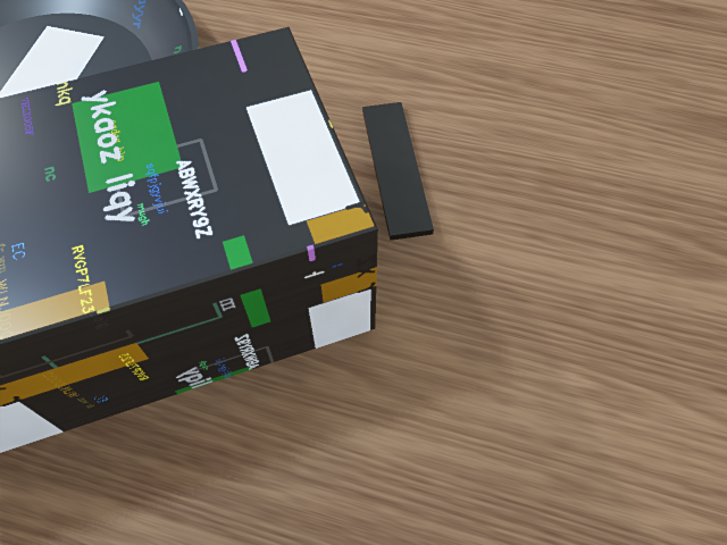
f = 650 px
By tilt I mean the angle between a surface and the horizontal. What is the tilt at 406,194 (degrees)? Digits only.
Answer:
0
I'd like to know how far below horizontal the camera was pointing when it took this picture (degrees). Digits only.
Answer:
61
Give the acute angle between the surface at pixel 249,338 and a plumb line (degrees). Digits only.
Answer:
0
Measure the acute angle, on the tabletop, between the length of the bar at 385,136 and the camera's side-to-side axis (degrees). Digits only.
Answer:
81
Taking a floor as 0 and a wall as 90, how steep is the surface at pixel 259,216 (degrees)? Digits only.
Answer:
0
